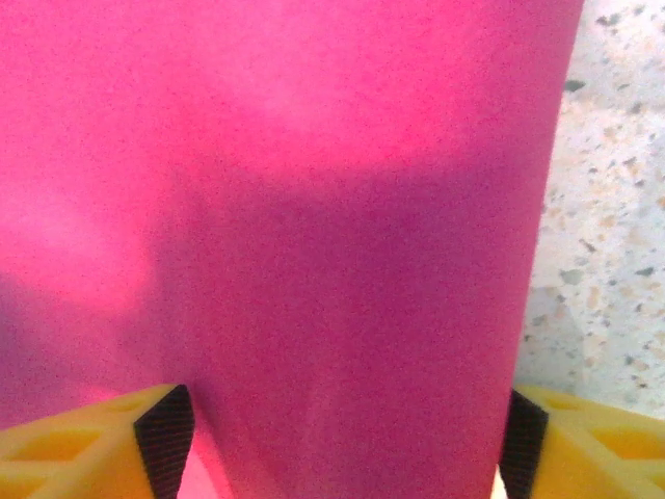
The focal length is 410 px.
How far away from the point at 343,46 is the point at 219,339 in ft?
0.233

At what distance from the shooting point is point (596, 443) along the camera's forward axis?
0.064 metres

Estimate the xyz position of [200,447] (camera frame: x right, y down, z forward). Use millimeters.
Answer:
(-35, 51, 106)

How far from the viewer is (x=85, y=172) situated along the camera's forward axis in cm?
9.8

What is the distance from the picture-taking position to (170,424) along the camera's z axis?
8.3 cm

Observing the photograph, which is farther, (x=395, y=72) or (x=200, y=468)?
(x=200, y=468)

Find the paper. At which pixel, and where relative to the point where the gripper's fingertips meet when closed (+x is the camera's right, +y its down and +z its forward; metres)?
(343,260), offset (0.001, -0.033, -0.003)

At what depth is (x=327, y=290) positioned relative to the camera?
9.1 centimetres

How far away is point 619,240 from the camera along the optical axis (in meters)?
0.084

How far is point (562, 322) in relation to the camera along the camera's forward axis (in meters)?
0.089

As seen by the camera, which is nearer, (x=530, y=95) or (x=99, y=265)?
(x=530, y=95)

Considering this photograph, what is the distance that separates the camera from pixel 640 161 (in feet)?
0.267

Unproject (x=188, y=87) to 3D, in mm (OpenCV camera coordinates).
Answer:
(-31, -36, 88)

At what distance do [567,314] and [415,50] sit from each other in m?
0.064

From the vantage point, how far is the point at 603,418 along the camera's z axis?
0.071 metres

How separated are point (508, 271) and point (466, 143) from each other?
0.094 ft
